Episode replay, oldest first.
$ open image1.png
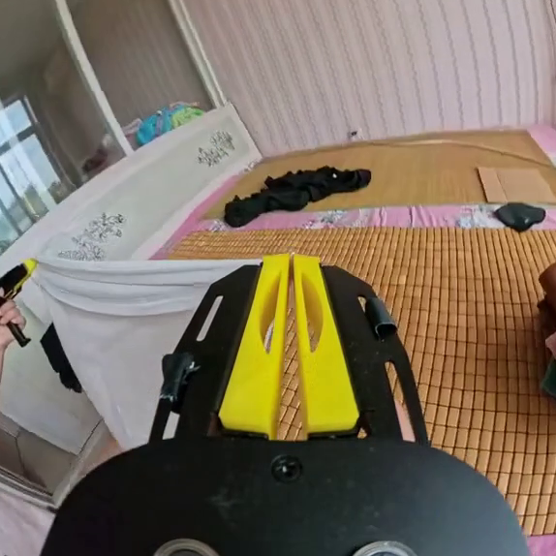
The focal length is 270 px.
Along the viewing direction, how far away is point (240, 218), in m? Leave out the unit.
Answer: 1.276
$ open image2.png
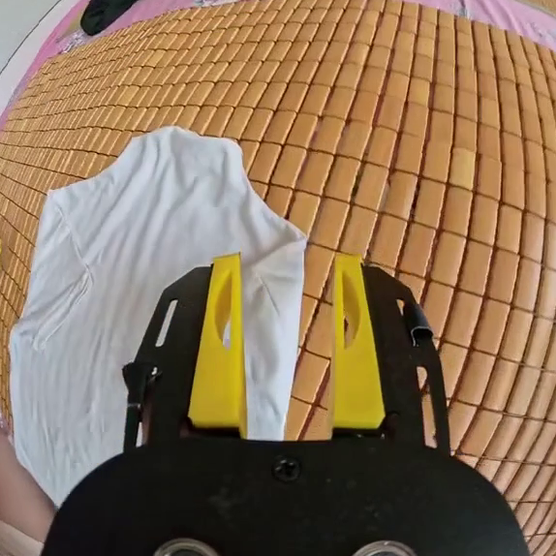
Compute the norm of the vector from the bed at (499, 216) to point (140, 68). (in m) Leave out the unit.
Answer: 0.477
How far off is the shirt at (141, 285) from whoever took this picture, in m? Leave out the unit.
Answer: 0.233
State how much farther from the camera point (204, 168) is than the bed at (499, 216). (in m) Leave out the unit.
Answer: 0.064
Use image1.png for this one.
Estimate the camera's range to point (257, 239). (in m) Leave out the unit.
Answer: 1.137
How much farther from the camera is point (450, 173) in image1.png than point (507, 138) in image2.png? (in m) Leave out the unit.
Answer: 0.836
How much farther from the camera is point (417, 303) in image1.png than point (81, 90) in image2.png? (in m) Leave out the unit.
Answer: 0.286
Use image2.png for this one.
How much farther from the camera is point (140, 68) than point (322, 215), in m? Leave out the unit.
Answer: 0.099
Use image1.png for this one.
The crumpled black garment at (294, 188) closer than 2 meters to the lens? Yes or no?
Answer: yes
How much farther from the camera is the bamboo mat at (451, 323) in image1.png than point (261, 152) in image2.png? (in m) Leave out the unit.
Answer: 0.335
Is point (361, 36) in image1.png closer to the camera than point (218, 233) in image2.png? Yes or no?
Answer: no
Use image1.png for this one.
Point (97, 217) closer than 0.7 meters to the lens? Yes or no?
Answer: no
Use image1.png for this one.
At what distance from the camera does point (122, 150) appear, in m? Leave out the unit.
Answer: 1.254
